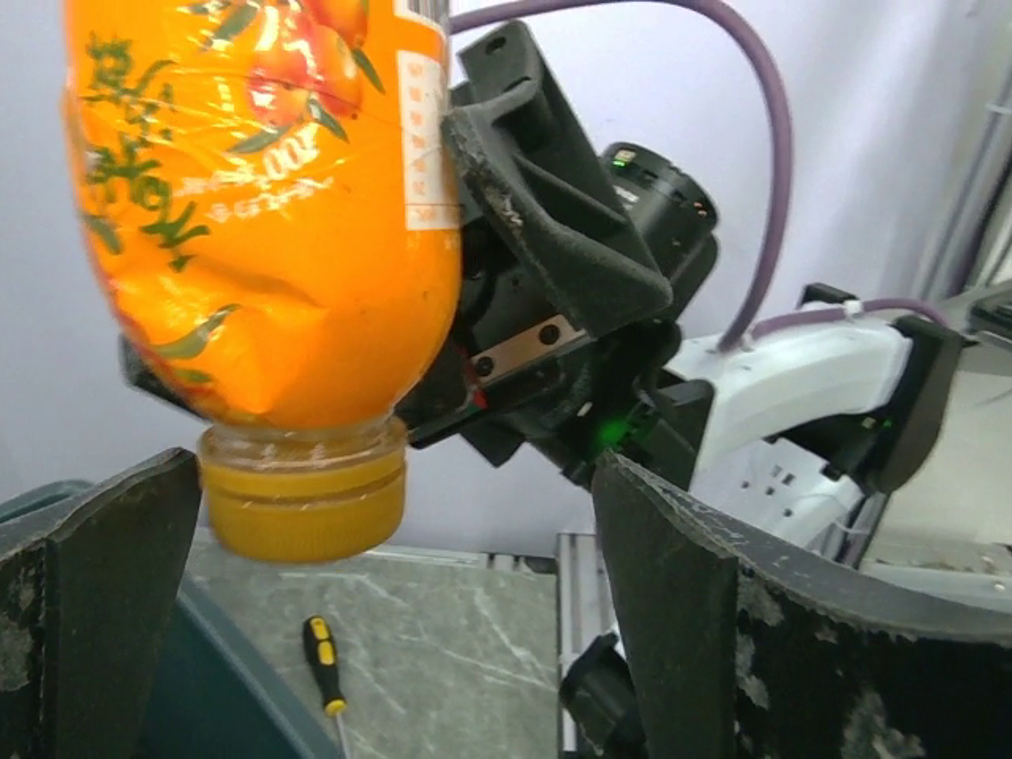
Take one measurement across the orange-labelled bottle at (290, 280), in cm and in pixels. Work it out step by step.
True size ≈ 6.1 cm
Edges: (98, 280), (459, 280)
Size in the image = 459 - 98 = 361 px
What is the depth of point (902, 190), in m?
0.604
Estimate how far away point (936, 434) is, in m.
0.437
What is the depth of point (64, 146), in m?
0.661
